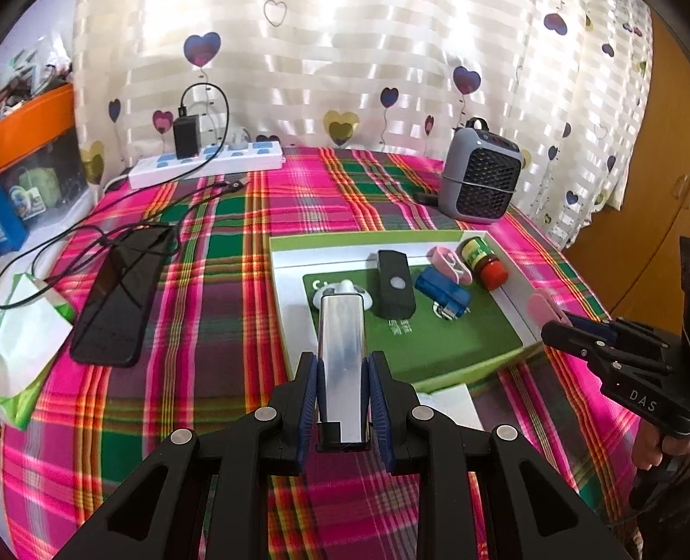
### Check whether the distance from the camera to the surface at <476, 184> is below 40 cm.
Yes.

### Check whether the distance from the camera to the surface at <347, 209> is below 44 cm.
Yes.

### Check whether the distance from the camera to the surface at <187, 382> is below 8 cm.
No.

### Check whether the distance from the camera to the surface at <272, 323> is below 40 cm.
Yes.

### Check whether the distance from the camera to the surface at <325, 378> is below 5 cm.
No.

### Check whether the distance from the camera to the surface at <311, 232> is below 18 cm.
No.

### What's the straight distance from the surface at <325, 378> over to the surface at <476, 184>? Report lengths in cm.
About 32 cm.

